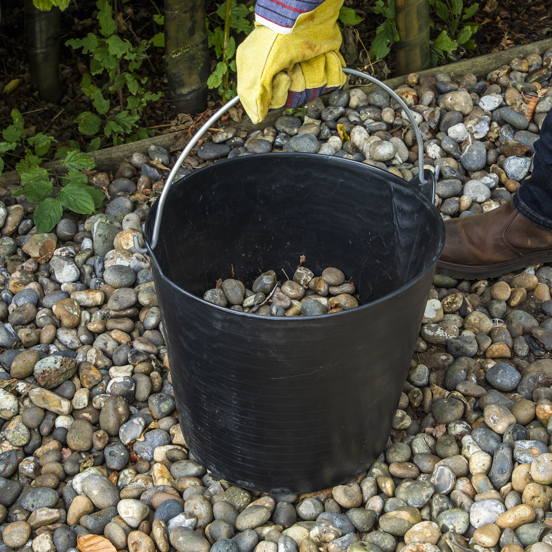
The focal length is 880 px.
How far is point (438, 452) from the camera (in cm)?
125.6
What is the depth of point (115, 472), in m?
1.26
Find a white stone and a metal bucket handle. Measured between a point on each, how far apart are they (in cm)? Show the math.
White stone: pixel (485, 512), depth ≈ 115.1 cm
Metal bucket handle: pixel (232, 102), depth ≈ 107.3 cm
Offset in the image plane ≈ 61.5 cm
Depth offset = 115.1 - 107.3 = 7.8 cm
Straight-line distance = √(offset in the image plane² + depth offset²) = √(61.5² + 7.8²) = 62.0 cm
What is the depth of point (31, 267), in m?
1.54
